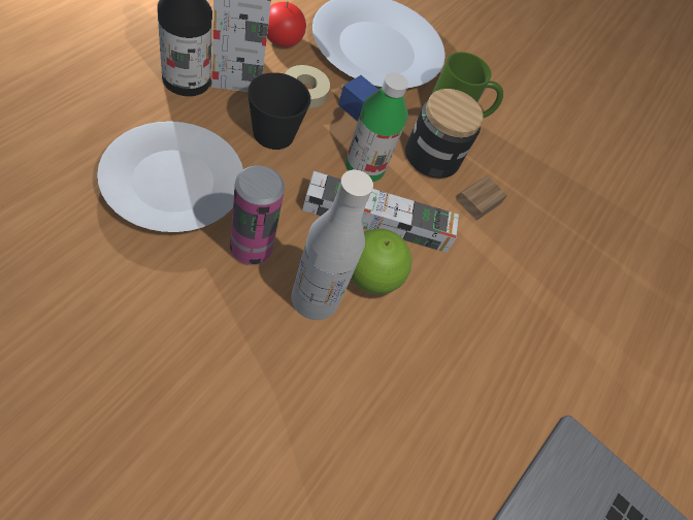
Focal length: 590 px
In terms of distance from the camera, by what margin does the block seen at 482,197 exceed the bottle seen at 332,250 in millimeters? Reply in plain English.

Looks like 255 mm.

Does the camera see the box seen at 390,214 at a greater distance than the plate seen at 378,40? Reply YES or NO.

NO.

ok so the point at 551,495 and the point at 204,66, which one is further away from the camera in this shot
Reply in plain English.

I'd go with the point at 204,66.

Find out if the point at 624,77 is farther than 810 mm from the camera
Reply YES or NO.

YES.

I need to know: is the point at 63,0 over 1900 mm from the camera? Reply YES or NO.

NO.

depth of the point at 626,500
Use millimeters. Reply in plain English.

The depth is 663 mm.

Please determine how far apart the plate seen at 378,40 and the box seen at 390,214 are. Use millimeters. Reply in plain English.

Estimated: 389 mm.

